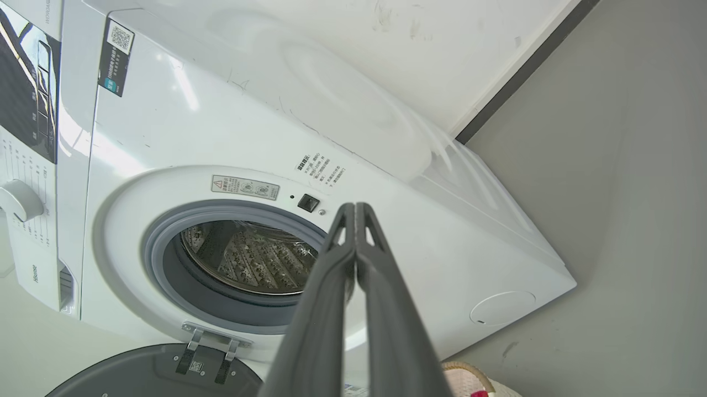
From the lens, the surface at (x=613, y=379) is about 36.5 cm away.
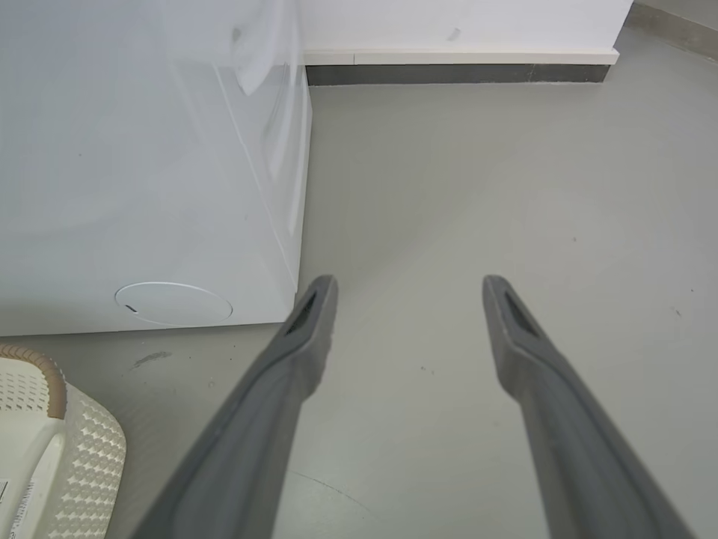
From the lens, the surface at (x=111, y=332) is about 50.7 cm away.
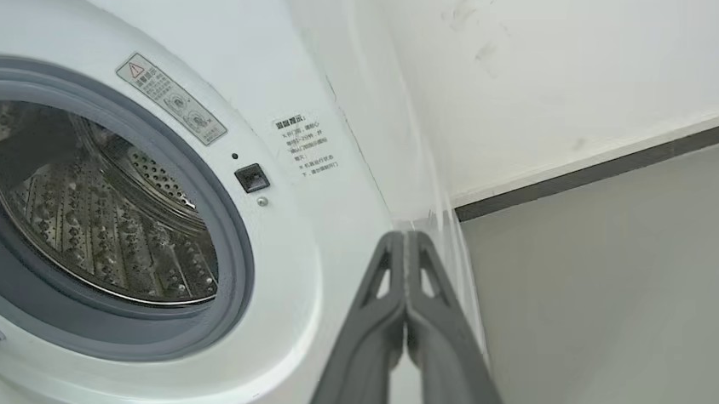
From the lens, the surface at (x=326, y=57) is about 31.0 cm away.
